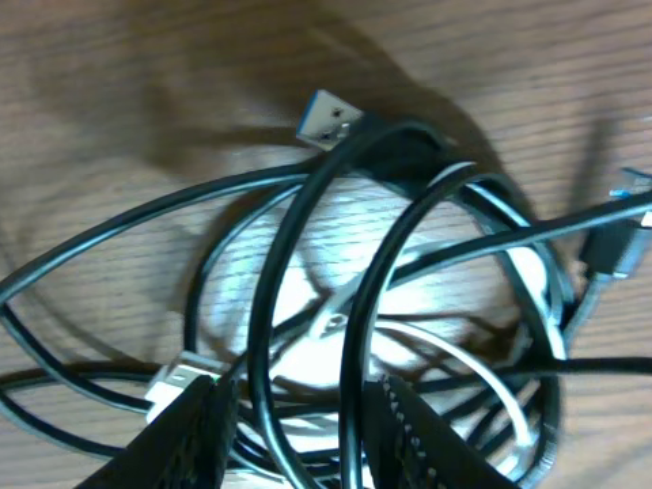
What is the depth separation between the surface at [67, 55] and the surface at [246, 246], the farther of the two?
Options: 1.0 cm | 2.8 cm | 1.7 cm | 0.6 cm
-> 2.8 cm
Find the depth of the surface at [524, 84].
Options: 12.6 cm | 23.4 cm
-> 12.6 cm
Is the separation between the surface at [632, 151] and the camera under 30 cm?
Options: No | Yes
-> Yes
